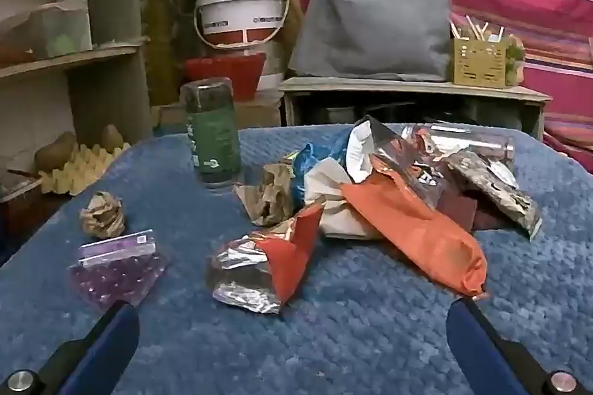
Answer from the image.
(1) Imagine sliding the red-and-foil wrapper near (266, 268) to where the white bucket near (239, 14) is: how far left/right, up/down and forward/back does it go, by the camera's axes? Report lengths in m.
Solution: left 0.139 m, then up 0.597 m, then forward 0.810 m
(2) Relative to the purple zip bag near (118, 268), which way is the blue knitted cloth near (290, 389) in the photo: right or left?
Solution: right
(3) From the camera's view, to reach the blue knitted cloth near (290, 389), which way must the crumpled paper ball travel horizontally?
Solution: right
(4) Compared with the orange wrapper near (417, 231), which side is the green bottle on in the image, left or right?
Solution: left
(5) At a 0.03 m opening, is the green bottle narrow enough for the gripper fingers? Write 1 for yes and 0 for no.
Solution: 0
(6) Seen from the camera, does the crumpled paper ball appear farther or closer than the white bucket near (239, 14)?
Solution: closer
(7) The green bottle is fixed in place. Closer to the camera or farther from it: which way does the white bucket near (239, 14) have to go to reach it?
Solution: closer
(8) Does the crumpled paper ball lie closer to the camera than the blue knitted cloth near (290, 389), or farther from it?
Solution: farther
